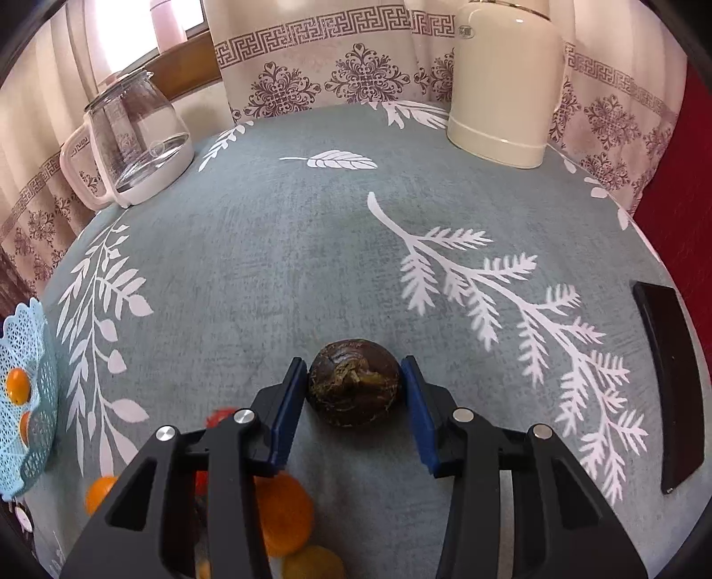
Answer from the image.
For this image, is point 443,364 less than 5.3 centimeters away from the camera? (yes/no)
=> No
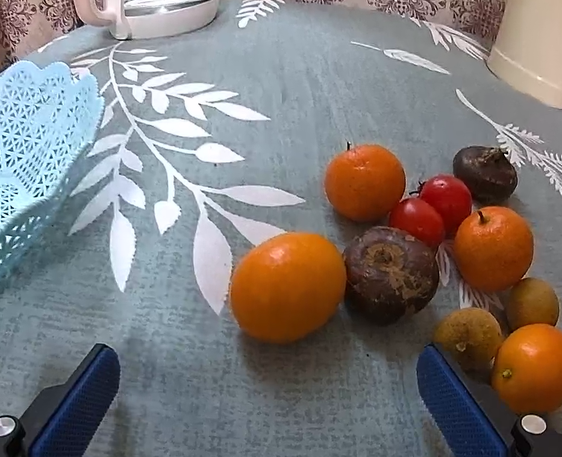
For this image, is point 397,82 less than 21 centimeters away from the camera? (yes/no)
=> No
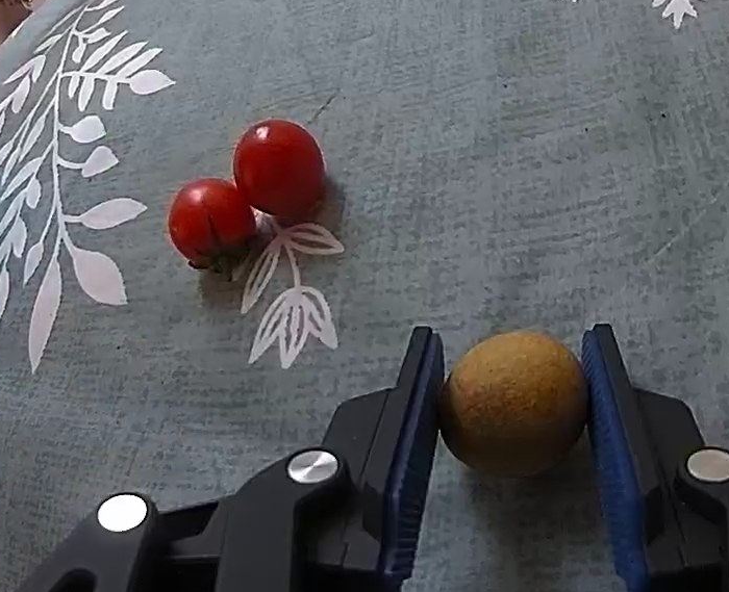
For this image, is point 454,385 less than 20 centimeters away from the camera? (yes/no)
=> Yes
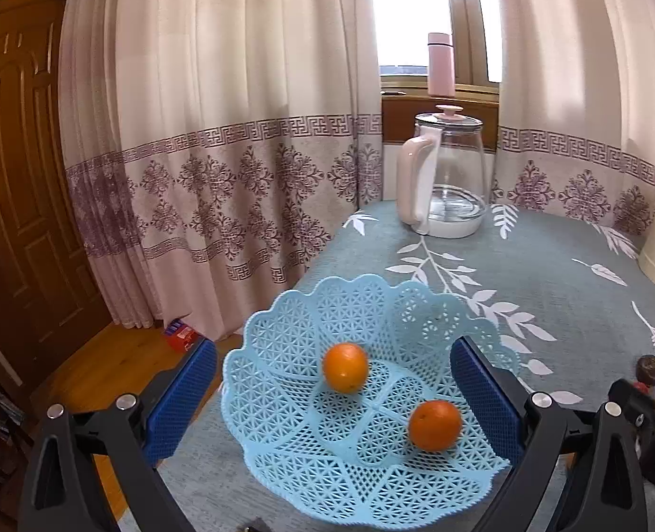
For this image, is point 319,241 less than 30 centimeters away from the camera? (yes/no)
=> No
